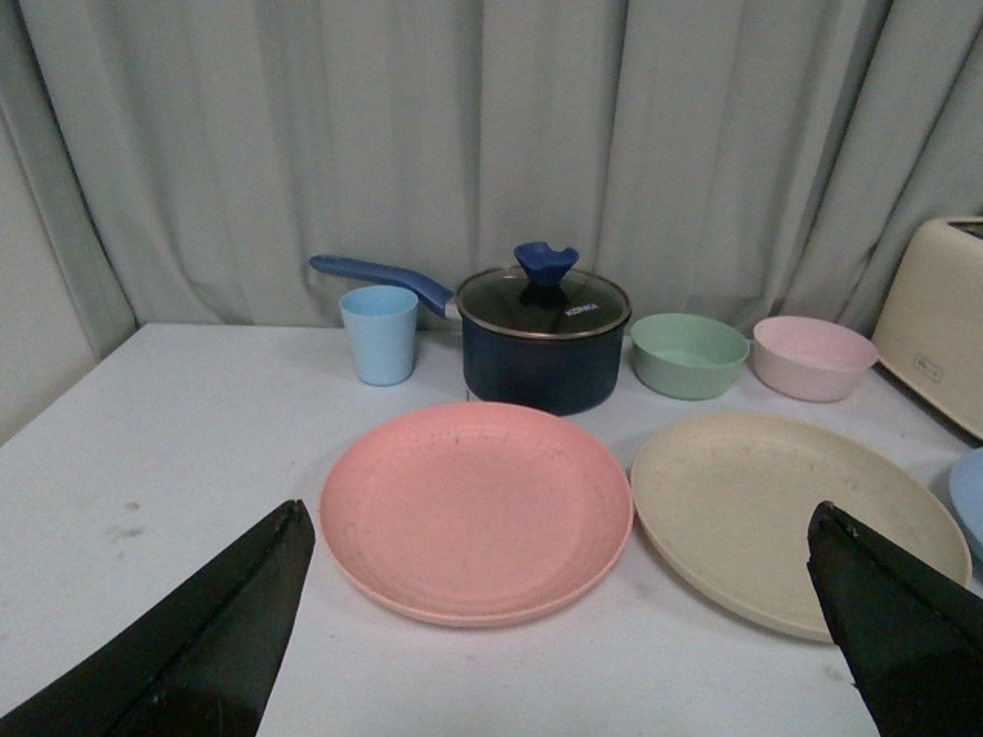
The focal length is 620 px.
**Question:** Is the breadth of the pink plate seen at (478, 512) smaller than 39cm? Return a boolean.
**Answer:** True

